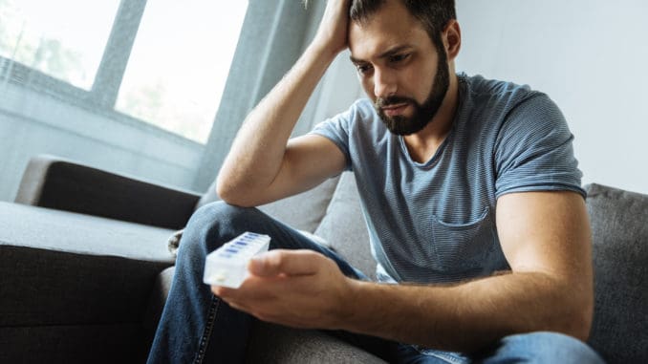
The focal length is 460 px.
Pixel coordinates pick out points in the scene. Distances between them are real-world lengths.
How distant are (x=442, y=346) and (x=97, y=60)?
1.77 meters

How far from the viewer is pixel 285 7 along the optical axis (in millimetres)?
2465

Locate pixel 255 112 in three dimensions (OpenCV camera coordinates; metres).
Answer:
(-0.15, -0.16, 1.03)

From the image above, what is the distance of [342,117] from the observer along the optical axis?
115 centimetres

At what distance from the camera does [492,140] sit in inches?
34.6

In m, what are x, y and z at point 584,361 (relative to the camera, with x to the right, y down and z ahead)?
(0.26, 0.18, 0.46)

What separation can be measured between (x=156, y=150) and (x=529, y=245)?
179cm

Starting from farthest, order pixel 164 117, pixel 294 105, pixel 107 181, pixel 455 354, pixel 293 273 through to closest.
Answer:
1. pixel 164 117
2. pixel 107 181
3. pixel 294 105
4. pixel 455 354
5. pixel 293 273

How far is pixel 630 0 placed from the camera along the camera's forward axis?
5.22 feet

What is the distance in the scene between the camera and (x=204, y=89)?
2.20 metres

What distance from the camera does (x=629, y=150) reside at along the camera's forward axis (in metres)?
1.50

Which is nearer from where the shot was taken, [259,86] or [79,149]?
[79,149]

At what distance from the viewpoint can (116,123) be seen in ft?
6.35

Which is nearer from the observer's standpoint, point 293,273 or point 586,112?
point 293,273

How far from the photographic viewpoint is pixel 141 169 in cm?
205

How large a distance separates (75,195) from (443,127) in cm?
119

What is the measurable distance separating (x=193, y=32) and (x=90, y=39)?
0.47 meters

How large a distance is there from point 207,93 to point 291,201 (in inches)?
33.1

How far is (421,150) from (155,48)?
1448 millimetres

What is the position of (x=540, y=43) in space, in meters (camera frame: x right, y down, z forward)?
(0.84, -0.54, 1.77)

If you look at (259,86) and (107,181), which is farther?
(259,86)

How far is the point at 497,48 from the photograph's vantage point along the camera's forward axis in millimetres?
1907

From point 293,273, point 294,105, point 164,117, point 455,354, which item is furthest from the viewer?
point 164,117
